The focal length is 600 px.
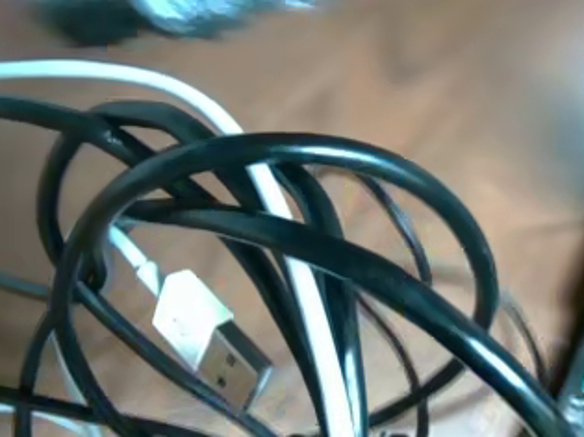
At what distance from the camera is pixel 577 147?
0.398 meters

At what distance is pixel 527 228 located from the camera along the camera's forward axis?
36.8cm

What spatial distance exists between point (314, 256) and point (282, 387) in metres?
0.236

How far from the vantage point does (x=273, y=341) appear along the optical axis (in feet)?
1.028

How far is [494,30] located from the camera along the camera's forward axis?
0.417m

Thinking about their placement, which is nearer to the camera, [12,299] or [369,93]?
[12,299]

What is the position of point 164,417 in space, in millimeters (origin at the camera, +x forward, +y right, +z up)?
(291, -61, -96)

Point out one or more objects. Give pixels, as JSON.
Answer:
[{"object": "white USB plug", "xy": [212, 326]}, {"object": "white cable", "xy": [340, 408]}]

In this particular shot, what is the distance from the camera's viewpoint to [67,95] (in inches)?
13.39

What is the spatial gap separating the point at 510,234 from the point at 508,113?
86mm

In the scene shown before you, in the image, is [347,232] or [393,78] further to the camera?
[393,78]

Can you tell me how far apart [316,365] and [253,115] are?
28.4 cm

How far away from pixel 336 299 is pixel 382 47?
0.330 m

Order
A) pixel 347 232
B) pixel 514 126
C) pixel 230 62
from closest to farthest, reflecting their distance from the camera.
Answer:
pixel 347 232 → pixel 230 62 → pixel 514 126

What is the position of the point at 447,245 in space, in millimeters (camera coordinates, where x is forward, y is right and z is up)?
(350, 93, -16)

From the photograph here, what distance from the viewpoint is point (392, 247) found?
345mm

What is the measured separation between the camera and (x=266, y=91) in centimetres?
36.4

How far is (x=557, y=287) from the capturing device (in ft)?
1.173
